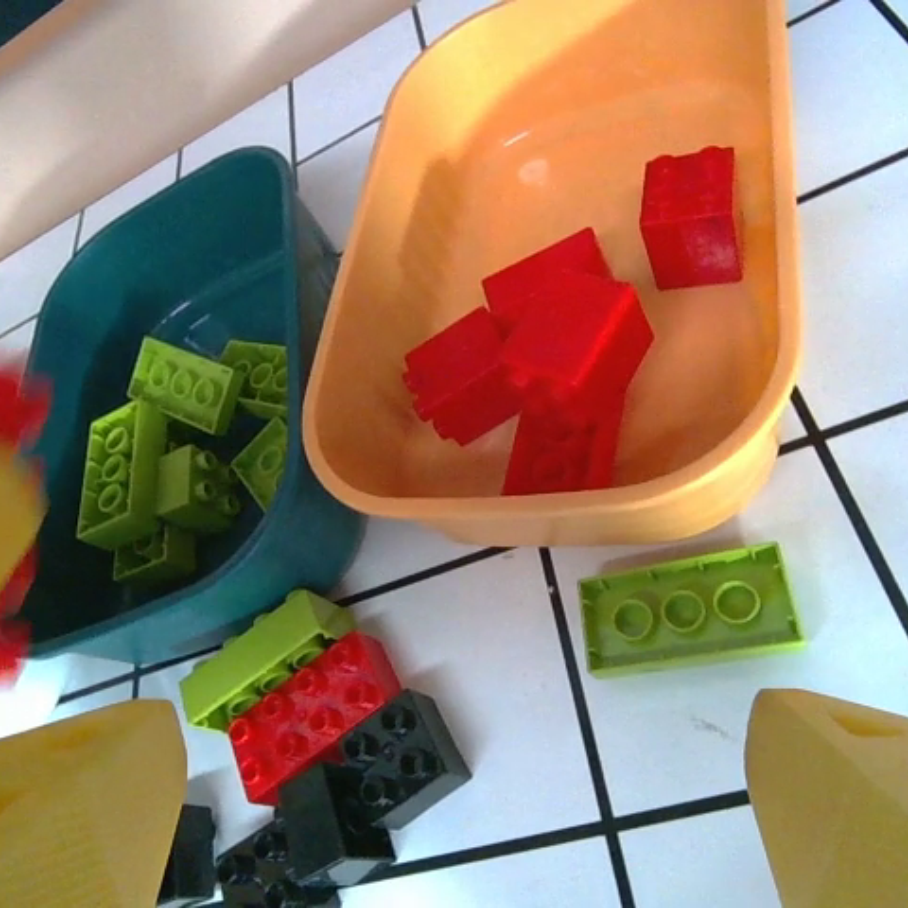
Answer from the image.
Prompt: To tow the orange bin at x=729, y=114 further from the centre of the photo, which side of it should the rope be tied to, left or right?
[a] left [b] right
Response: b

Prompt: The teal bin at x=67, y=322 would fall on which page of a book spread, right or left, if the image is printed mirrored?
[a] left [b] right
Response: b

